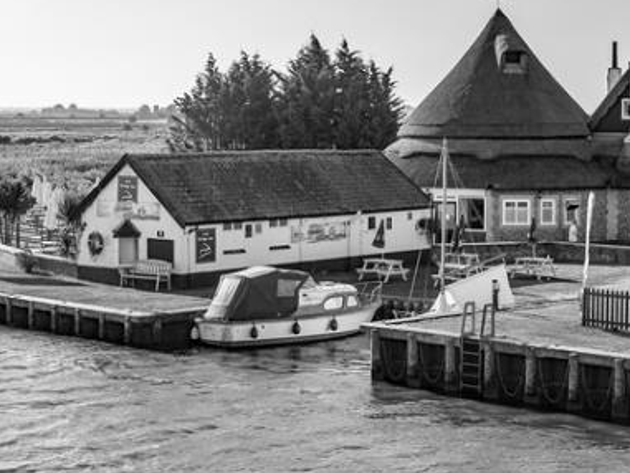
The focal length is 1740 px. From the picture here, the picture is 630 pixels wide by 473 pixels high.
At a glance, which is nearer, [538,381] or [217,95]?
[538,381]

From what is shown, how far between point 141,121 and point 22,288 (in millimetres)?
6131

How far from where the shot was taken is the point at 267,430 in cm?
2150

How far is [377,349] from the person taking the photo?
1008 inches

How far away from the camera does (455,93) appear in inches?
1579

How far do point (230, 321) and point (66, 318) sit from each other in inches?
119

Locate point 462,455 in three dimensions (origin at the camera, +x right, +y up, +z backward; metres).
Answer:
(1.73, -2.58, -20.37)

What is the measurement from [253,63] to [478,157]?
688cm

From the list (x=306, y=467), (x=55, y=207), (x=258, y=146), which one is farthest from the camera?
(x=258, y=146)

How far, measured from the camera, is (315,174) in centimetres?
3573

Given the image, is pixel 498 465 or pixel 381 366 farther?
pixel 381 366

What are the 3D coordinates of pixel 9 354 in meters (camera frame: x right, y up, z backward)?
(-4.71, -1.82, -26.84)

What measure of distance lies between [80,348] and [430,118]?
14.8 metres

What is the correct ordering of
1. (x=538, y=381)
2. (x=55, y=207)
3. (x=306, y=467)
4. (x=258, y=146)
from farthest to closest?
(x=258, y=146), (x=55, y=207), (x=538, y=381), (x=306, y=467)

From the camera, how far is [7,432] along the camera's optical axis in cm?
2116

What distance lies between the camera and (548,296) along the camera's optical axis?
99.0 ft

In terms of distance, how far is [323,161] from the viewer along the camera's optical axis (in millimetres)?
36603

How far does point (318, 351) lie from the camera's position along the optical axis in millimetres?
28547

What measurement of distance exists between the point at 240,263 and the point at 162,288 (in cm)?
173

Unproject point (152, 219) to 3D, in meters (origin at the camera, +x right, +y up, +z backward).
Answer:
(-3.05, 0.33, -32.70)

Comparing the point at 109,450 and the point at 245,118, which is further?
the point at 245,118

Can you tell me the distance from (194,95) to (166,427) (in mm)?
12063

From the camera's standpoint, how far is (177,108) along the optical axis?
31661mm
